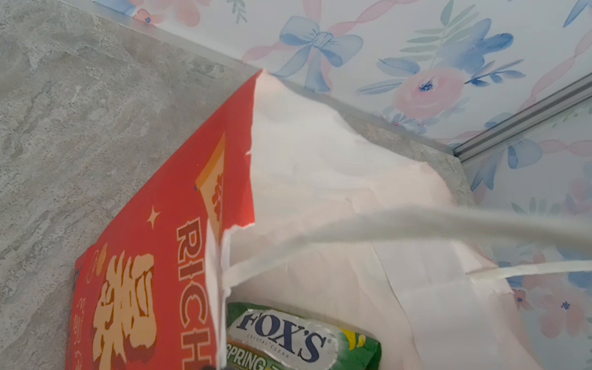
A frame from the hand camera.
So how far away from us is the surface at (132, 2) in this picture? Report lengths in cm. Roughly is fine. Leave out the unit.
46
So how far away from us is the surface at (19, 134) in this picture? Report lengths in cm. Roughly is fine. Leave out the unit.
30
So how far away from us is the surface at (141, 73) in this picture? Report lengths in cm. Roughly is fine. Leave out the unit.
42
So how far away from us is the surface at (431, 106) in this picture? Report lengths in cm. Roughly is fine. Leave out the unit.
79
So how far away from us is the surface at (552, 134) in this picture? Report lengths in cm. Roughly is fine. Leave out the unit.
84
So how far away from us is the surface at (177, 132) in this picture? Report lengths in cm. Roughly is fine. Leave out the unit.
42
Give me the depth of the surface at (220, 13). Report lengths in cm. Roughly is fine. Leave out the unit.
50
Let me check the distance from the surface at (431, 106) to the surface at (177, 132). Report lengths in cm. Roughly is fine. Leave out the unit.
56
